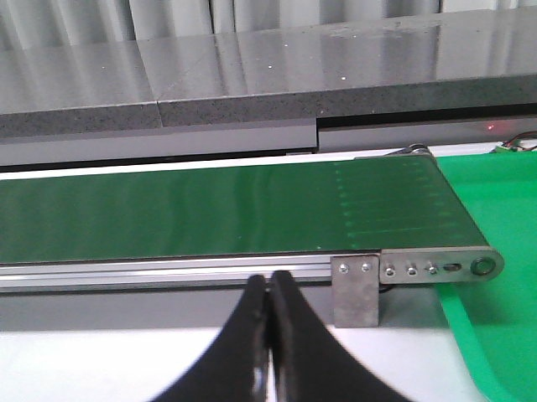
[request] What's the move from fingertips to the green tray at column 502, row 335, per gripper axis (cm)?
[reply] right 17.1, then down 13.5, then forward 14.8
